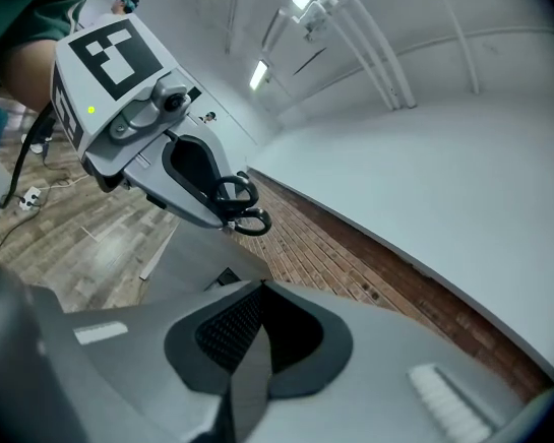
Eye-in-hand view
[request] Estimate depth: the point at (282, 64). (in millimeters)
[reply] 1956
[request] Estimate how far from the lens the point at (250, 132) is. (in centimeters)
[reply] 389.2
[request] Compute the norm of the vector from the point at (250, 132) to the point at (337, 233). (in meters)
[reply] 4.014
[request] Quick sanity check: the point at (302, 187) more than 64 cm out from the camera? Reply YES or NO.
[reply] YES
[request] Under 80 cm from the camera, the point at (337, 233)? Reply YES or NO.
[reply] NO
